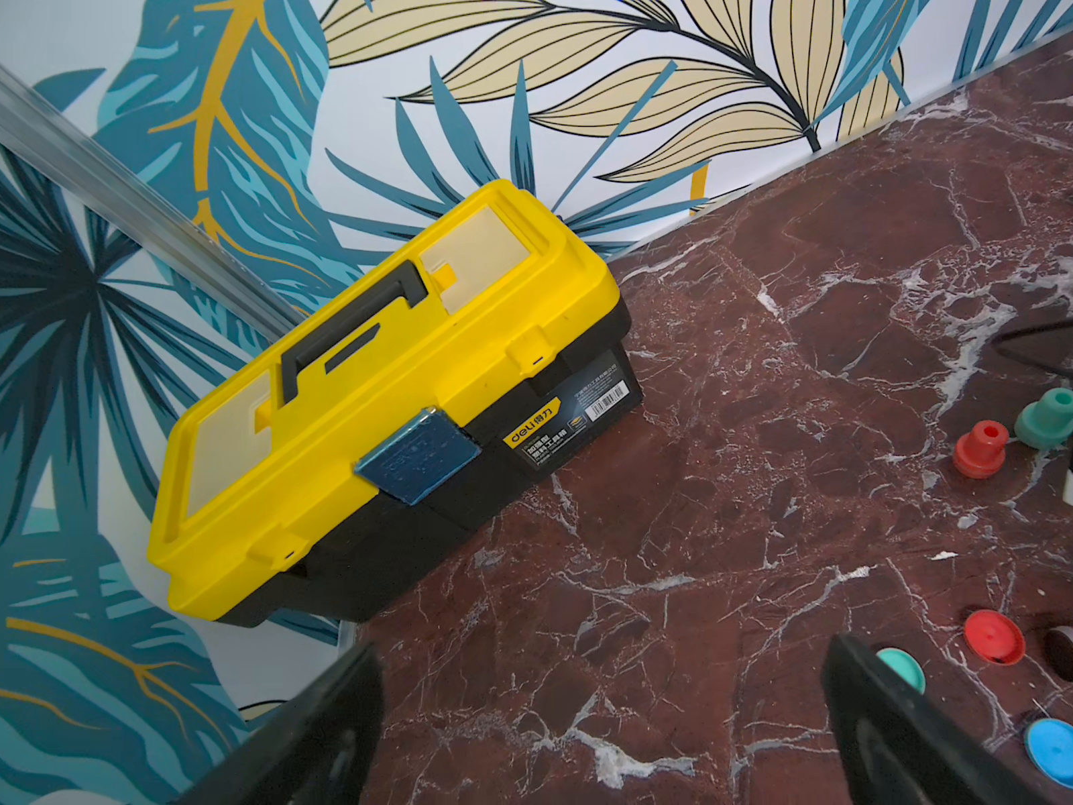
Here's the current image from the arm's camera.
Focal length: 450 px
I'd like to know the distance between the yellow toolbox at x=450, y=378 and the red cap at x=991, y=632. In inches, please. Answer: 14.1 inches
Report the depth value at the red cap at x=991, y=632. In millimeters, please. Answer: 261 millimeters
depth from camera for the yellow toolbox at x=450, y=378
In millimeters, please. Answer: 301 millimeters
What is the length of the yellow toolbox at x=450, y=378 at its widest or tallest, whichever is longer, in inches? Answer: 13.9 inches
